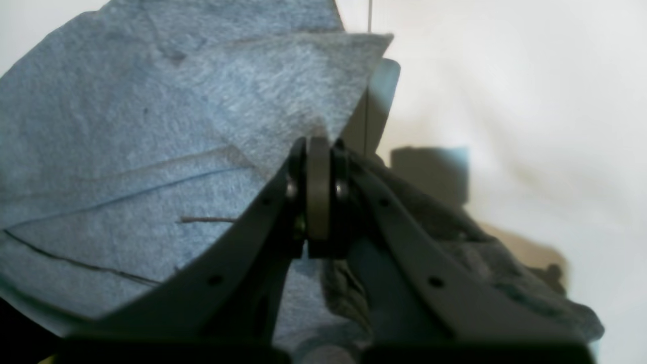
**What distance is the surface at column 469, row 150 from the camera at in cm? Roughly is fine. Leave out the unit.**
15

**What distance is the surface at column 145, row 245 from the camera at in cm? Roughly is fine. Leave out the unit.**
23

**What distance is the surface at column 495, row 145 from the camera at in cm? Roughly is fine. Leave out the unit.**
14

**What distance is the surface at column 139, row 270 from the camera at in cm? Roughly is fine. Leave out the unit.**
24

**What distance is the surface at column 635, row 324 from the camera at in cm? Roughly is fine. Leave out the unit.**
14

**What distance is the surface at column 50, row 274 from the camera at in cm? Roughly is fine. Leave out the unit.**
27

